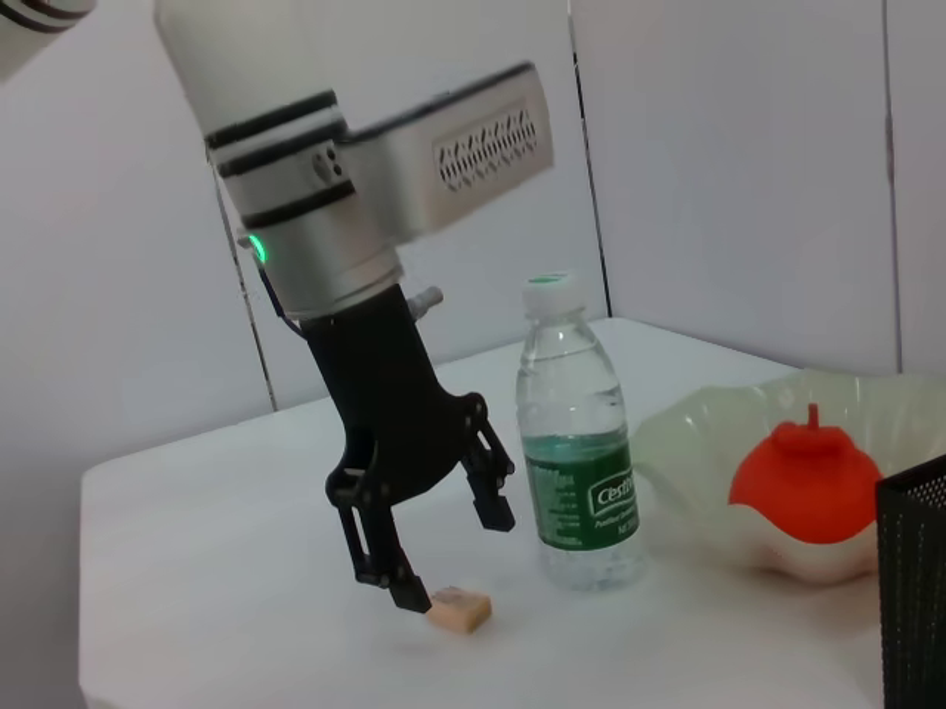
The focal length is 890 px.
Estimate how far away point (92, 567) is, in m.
0.647
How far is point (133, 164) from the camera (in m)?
0.844
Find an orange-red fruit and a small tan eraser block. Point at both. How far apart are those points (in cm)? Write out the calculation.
Orange-red fruit: pixel (806, 482), depth ≈ 47.5 cm
Small tan eraser block: pixel (460, 609), depth ≈ 48.7 cm
Offset across the image ≈ 19.6 cm
Depth offset = 48.7 - 47.5 = 1.2 cm
Straight-line distance = √(offset across the image² + depth offset²) = √(19.6² + 1.2²) = 19.6 cm
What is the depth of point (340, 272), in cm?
38.3
